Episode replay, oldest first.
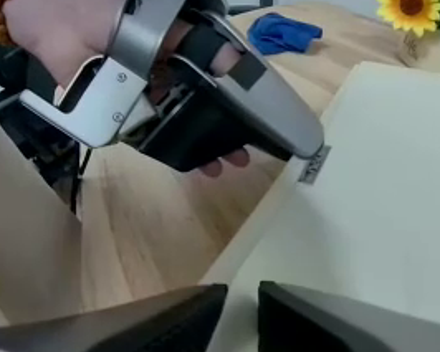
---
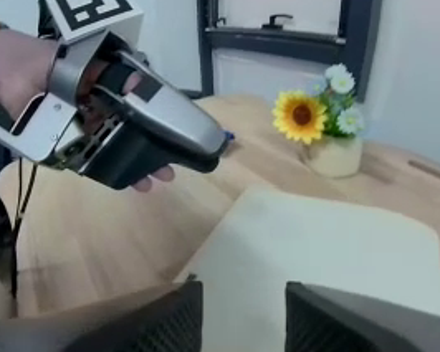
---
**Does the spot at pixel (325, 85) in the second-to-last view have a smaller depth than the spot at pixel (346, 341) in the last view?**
No

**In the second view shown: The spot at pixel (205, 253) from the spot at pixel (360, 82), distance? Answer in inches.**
29.9

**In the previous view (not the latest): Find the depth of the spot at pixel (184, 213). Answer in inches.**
8.6

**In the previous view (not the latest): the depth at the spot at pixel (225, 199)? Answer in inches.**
8.8

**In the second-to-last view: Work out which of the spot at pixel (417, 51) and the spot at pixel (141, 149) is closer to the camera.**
spot at pixel (141, 149)

